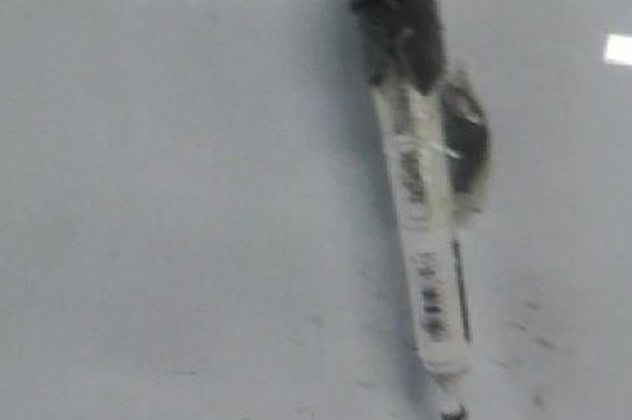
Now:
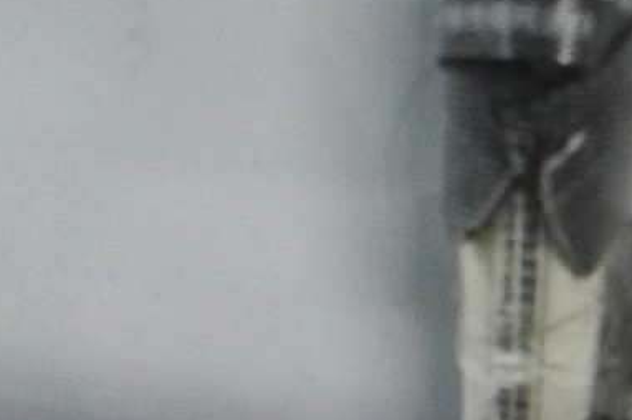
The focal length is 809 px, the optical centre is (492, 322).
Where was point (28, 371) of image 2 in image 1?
[156, 204]
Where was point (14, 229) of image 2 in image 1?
[153, 122]
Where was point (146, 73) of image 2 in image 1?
[227, 36]
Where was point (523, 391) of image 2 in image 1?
[412, 154]
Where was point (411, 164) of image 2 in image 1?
[359, 75]
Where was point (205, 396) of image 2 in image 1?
[254, 212]
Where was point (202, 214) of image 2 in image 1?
[254, 108]
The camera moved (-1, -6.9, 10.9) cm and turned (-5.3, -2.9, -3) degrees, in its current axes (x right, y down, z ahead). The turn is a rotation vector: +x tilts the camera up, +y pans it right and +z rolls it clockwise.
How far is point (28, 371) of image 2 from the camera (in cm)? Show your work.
Match in image 1: (156, 204)
Lens distortion: small
With the camera's turn undone = (156, 204) rotated by (5.3, 2.9, 3) degrees = (206, 113)
Parallax in y = 113 − 371 = -258 px
Pixels from centre = 113 − 322 = -209 px
Depth = (focal length × move down − pixels from centre × move ahead) / parallax = (809 × (-6.9) − (-209) × 10.9) / (-258) = (-5582.1 − (-2278.1)) / (-258) = -3304 / (-258) = 12.8 cm
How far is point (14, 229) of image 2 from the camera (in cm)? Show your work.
Match in image 1: (153, 122)
Lens distortion: small
With the camera's turn undone = (153, 122) rotated by (5.3, 2.9, 3) degrees = (204, 29)
Parallax in y = 29 − 229 = -200 px
Pixels from centre = 29 − 322 = -293 px
Depth = (focal length × move down − pixels from centre × move ahead) / parallax = (809 × (-6.9) − (-293) × 10.9) / (-200) = (-5582.1 − (-3193.7)) / (-200) = -2388.4 / (-200) = 11.9 cm
